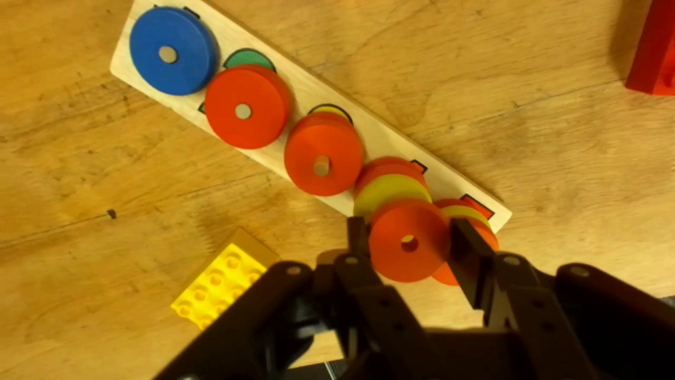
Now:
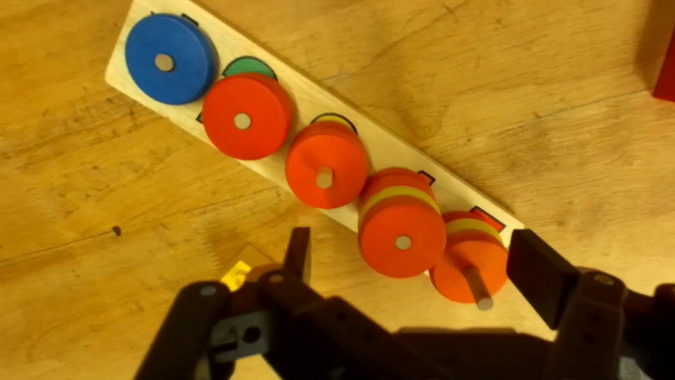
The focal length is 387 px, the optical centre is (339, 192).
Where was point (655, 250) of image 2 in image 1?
[628, 235]
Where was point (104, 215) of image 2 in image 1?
[99, 198]
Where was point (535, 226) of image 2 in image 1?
[515, 212]
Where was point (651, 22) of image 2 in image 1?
[623, 15]
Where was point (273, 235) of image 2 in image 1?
[263, 219]
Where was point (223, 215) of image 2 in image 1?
[214, 199]
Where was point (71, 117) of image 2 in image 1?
[67, 102]
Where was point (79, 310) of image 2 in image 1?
[76, 291]
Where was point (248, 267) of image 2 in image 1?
[238, 249]
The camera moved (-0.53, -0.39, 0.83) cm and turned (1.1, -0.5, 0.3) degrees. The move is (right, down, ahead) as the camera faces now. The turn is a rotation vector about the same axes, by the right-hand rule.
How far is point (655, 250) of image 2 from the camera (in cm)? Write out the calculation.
Same point in image 1: (628, 235)
Lens distortion: small
Corrected for the turn = (628, 235) rotated by (-1.1, 0.5, -0.3) degrees = (634, 241)
Parallax in x = 634 − 655 = -21 px
Pixels from centre = 634 − 339 = 295 px
Depth = (focal length × move right − pixels from centre × move ahead) ÷ parallax = (387 × (-0.53) − 295 × 0.83) ÷ (-21) = (-205.11 − 244.85) ÷ (-21) = -449.96 ÷ (-21) = 21.4 cm
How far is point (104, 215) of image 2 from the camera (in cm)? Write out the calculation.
Same point in image 1: (99, 198)
Lens distortion: small
Corrected for the turn = (99, 198) rotated by (-1.1, 0.5, -0.3) degrees = (104, 207)
Parallax in y = 207 − 215 = -8 px, too small to triangulate
Depth ≈ 21.9 cm
